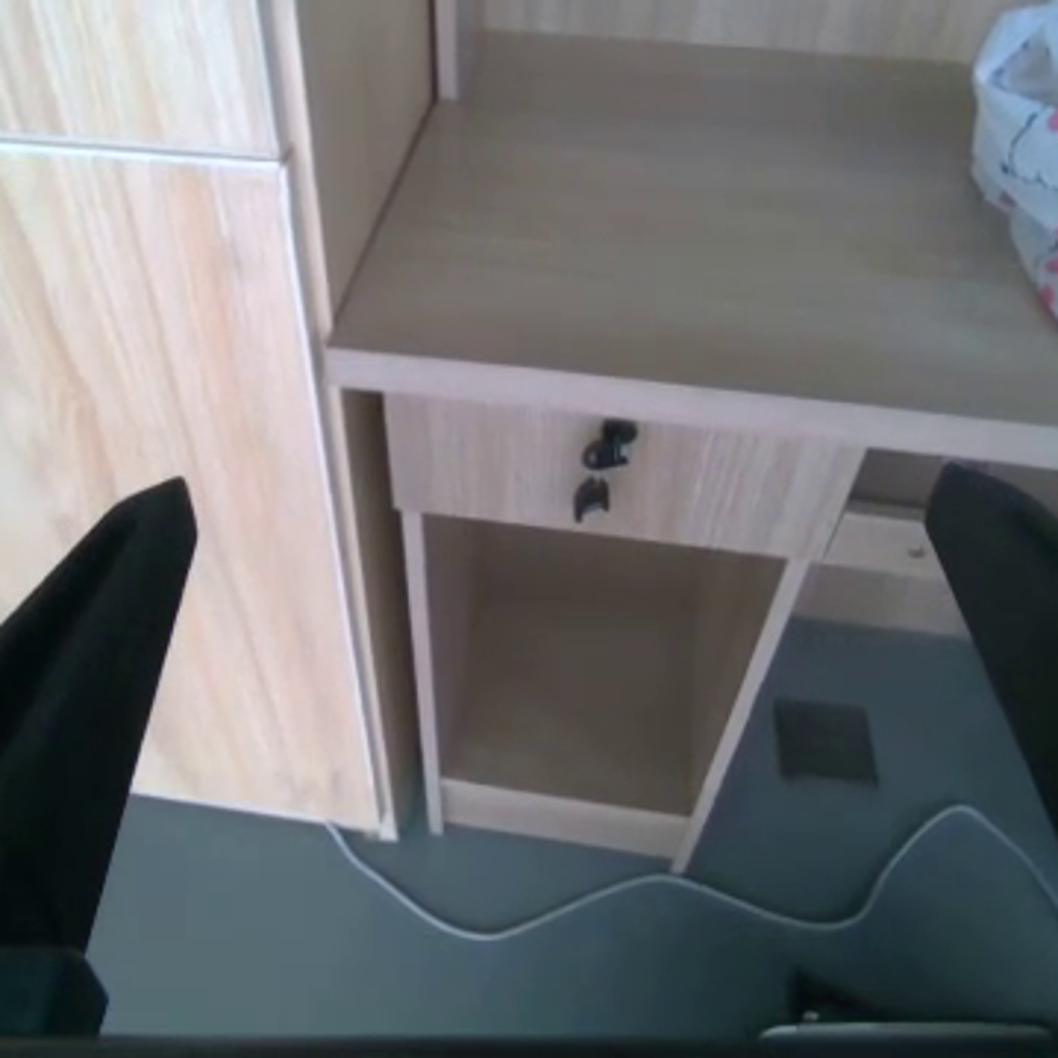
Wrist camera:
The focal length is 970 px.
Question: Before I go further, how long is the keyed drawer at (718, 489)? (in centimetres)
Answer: 28.4 centimetres

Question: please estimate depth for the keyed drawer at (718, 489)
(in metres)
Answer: 0.602 metres

